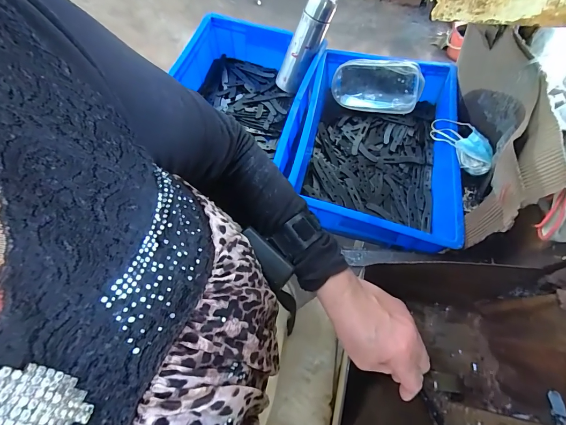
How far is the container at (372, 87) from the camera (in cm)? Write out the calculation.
Edge pixels: (330, 84), (423, 88)
True size ≈ 21.3 cm
Apparent size = sqrt((423 - 330)^2 + (88 - 84)^2) = 93 px
Focal length ≈ 320 px
Depth = focal length * true size / apparent size = 320 * 21.3 / 93 = 73.3 cm
